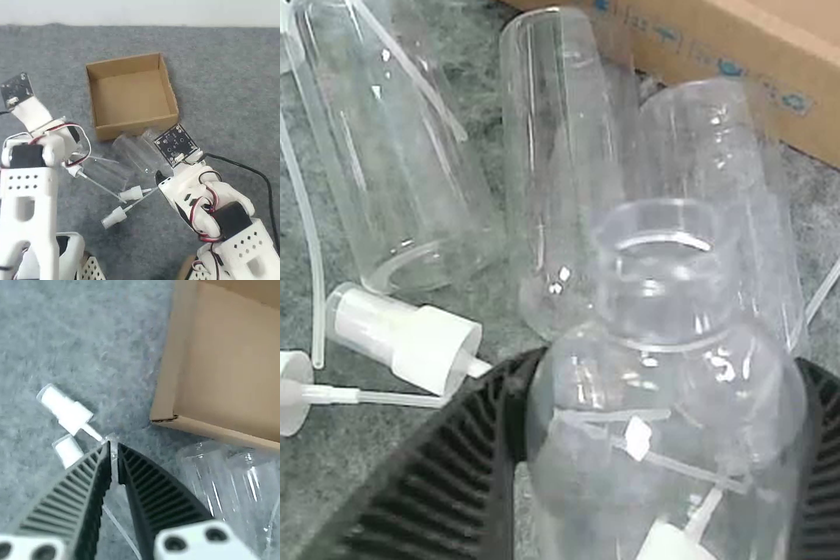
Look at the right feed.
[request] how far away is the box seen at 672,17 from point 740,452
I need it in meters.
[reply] That's roughly 0.146 m.
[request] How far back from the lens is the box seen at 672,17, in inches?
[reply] Approximately 8.3 in.
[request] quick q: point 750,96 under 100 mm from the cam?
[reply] no
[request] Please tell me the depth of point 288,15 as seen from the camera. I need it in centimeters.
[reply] Maybe 24.6 cm.
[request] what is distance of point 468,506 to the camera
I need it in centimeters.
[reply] Depth: 9.9 cm.
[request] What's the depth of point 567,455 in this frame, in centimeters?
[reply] The depth is 11.6 cm.
